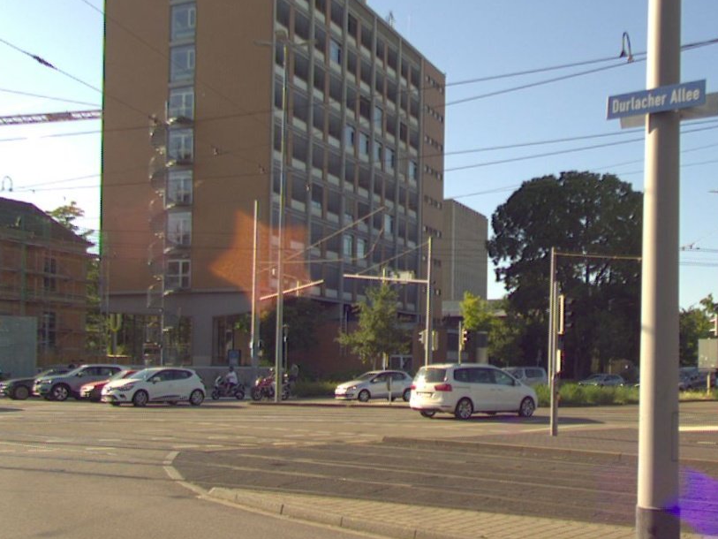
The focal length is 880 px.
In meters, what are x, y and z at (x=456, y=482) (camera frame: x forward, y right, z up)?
(12.66, 1.42, -3.04)

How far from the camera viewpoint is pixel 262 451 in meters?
17.0

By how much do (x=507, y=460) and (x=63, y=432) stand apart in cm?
1100

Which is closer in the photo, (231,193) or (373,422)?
(373,422)

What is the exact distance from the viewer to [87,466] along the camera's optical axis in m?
14.1

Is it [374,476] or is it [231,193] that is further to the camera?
[231,193]

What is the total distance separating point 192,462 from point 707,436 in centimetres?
1355

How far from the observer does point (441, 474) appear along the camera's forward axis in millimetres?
13608

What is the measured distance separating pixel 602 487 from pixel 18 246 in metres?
59.3

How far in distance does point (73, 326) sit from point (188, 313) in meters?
10.4

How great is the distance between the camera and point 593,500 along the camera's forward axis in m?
11.2

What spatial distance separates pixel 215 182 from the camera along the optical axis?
77.1 meters

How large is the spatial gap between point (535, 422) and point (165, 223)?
2270 inches

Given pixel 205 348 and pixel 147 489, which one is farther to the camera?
pixel 205 348

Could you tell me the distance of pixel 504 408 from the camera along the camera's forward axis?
1102 inches

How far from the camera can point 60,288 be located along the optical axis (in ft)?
229

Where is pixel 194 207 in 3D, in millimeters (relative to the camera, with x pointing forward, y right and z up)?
(77861, -14320, 5193)

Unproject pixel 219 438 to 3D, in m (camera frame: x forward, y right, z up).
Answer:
(19.73, -3.15, -3.72)

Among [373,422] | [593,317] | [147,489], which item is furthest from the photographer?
[593,317]

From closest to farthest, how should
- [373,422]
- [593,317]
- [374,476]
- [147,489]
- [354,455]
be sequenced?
[147,489], [374,476], [354,455], [373,422], [593,317]

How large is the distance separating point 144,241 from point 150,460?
6694 centimetres

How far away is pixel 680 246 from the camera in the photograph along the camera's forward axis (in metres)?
7.42

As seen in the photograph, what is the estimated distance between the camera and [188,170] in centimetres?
7852
